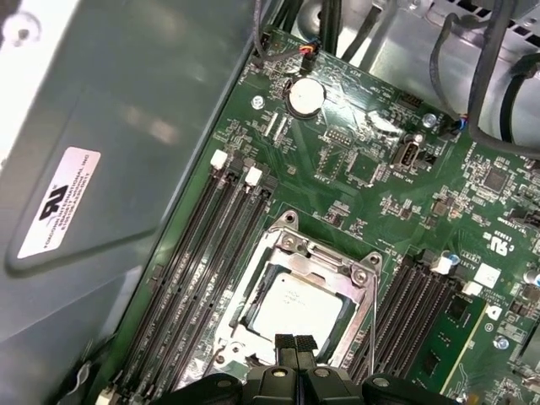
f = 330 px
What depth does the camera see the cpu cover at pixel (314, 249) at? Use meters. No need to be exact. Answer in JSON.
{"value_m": 0.19}

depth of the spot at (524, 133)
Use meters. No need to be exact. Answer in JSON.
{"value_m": 0.21}

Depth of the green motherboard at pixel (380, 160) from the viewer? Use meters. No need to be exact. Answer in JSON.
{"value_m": 0.20}

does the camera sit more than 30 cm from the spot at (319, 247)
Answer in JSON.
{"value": false}

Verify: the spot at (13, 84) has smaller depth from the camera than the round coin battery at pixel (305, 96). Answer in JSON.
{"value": true}

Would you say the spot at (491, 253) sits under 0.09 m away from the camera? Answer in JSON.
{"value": false}

